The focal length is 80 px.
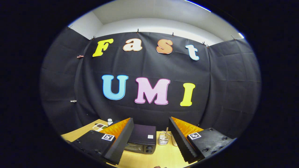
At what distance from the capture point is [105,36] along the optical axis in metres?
0.757

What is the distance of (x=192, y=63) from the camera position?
842mm

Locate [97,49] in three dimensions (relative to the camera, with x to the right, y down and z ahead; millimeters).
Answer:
(-776, -616, 759)

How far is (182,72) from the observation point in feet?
2.761

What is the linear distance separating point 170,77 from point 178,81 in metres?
0.112

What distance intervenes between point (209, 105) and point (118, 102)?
119.7 centimetres

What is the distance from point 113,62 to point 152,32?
0.714m

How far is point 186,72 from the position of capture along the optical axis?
0.843m

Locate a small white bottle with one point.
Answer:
(110, 121)

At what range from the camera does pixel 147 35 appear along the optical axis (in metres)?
0.800

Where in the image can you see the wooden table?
(161, 157)

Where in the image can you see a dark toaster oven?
[141,138]

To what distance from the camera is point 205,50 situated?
845mm

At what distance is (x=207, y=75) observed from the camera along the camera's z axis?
0.858 metres

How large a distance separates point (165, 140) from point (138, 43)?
120.5 centimetres

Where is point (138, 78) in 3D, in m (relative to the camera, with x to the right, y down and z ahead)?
(-0.137, -0.101, 0.819)

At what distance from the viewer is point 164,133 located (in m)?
0.587
